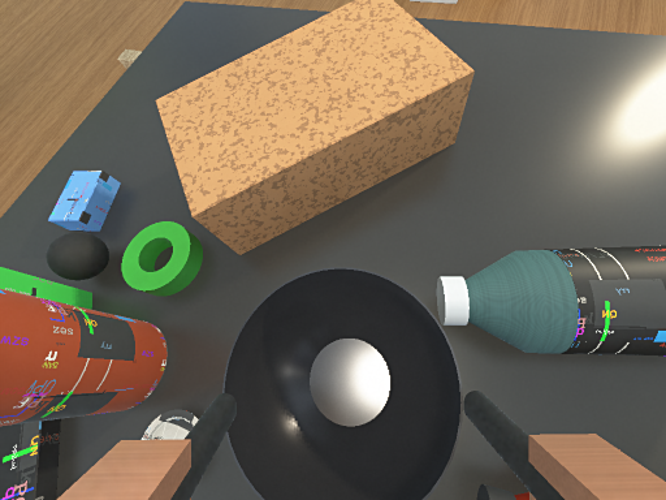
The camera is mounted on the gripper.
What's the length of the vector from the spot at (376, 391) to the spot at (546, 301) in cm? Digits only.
11.5
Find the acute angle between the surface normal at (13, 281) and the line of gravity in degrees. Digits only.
90
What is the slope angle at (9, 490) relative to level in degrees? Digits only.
0
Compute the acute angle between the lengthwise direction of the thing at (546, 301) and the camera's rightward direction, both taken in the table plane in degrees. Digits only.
2
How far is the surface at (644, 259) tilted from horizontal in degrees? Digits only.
30
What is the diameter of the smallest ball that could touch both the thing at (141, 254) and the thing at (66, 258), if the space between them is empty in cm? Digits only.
2.2
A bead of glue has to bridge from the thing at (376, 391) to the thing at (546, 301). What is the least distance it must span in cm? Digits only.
1.2
